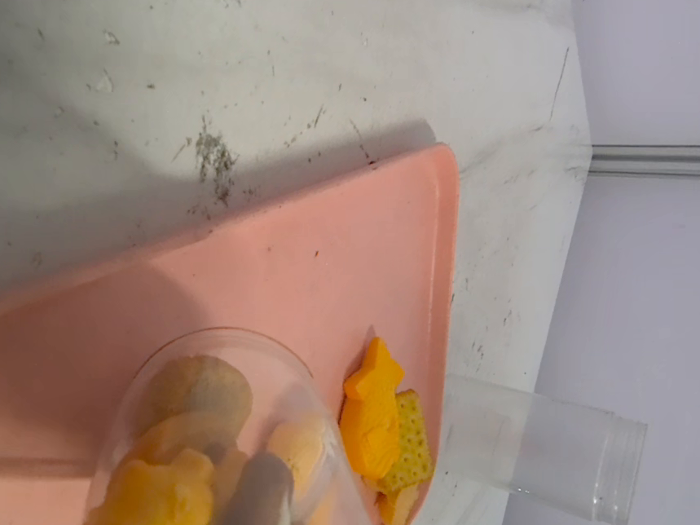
[request] Estimate depth: pixel column 399, row 447. Tell me briefly.
[reply] 28.6 centimetres, roughly.
[request] What distance separates pixel column 424, row 369 from pixel column 454, row 174? Tell me briefly.
[reply] 11.7 centimetres
[request] Estimate how far from the lens pixel column 367, row 390 is. Tell me briefly.
[reply] 27.4 centimetres from the camera.
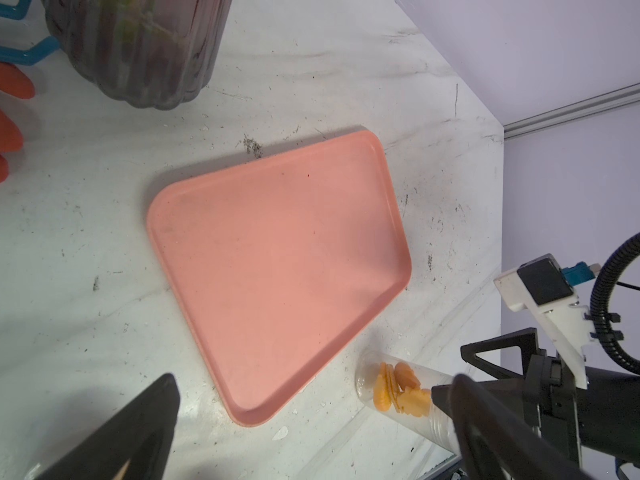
[request] Estimate depth: pixel column 131, row 389. Tell me briefly.
[reply] 20.4 centimetres, roughly.
[request] What distance separates pixel column 141, row 279 from pixel column 519, row 181? Tell me briefly.
[reply] 88.8 centimetres
[request] Estimate how far from the lens pixel column 608, row 423 is. Tell me briefly.
[reply] 19.7 centimetres from the camera.
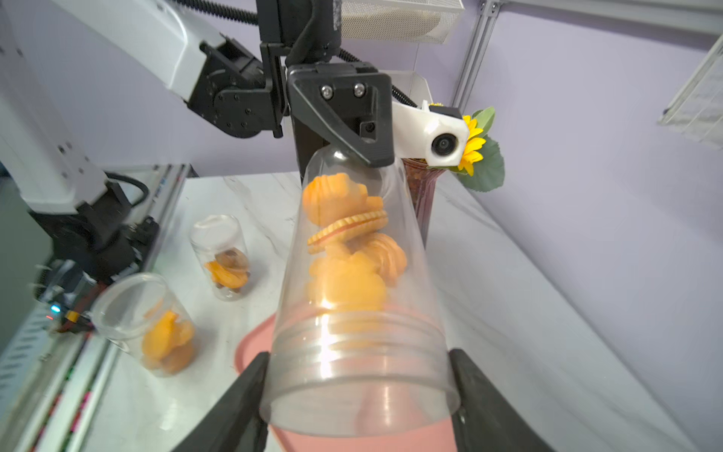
[request] Estimate depth: pixel column 209, row 93. Tell me briefly.
[reply] 23.0 centimetres, roughly.
[request] What distance separates pixel column 209, row 93 from pixel column 265, row 278? Tell me briefly.
[reply] 29.5 centimetres
[request] Estimate how far from the lens pixel column 389, row 98 is. Tell me briefly.
[reply] 15.8 centimetres from the camera.
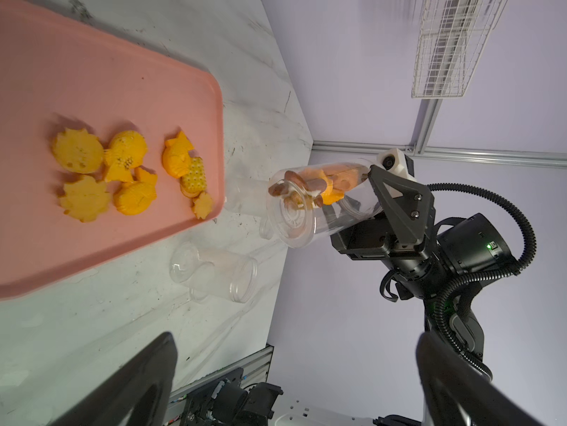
[request] Estimate depth: pixel column 526, row 74. Tell me briefly.
[reply] 48.6 centimetres, roughly.
[request] What distance separates pixel column 312, row 326 from pixel column 521, row 360? Tell me briefly.
[reply] 57.7 centimetres
[request] Estimate how far from the lens pixel column 521, row 360 is. Tell me briefly.
[reply] 59.2 centimetres from the camera.
